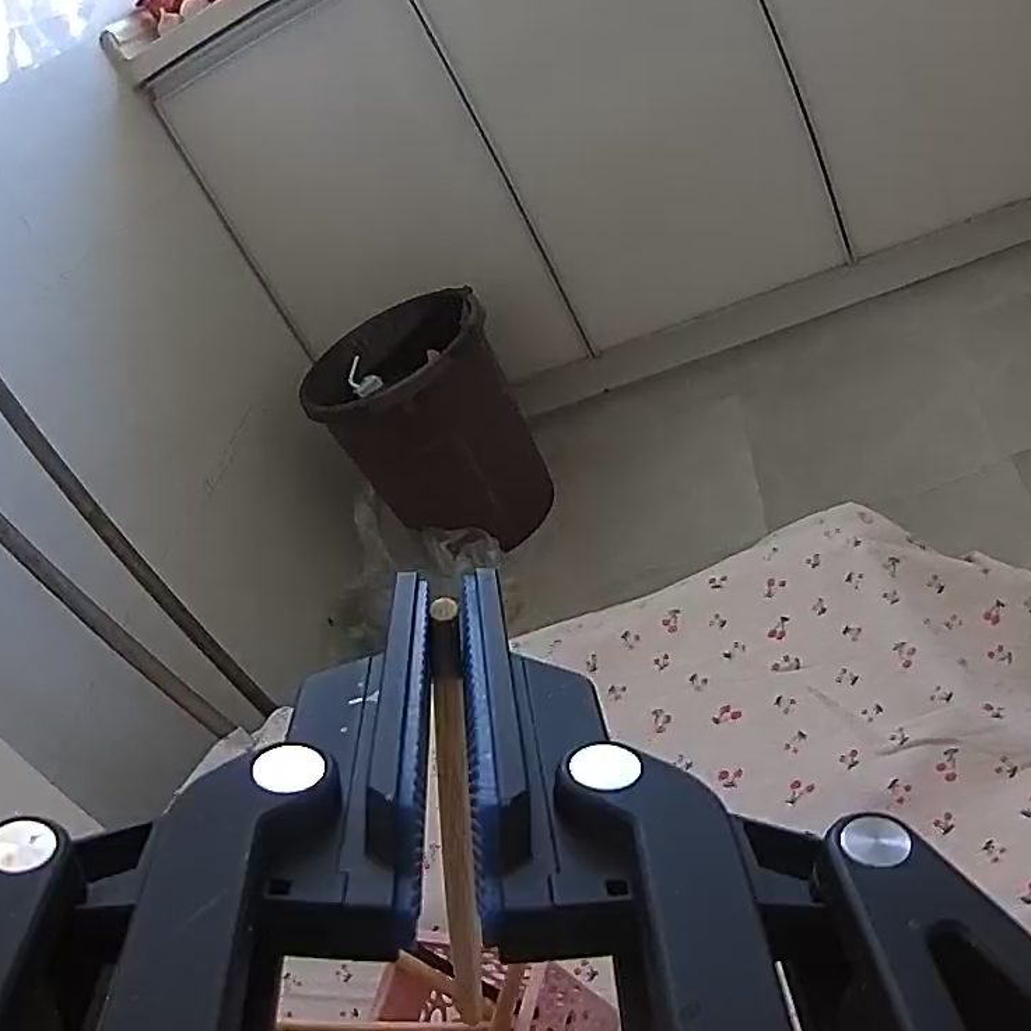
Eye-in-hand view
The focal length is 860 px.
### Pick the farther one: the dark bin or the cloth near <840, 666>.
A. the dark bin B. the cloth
A

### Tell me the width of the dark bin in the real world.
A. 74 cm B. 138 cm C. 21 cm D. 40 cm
C

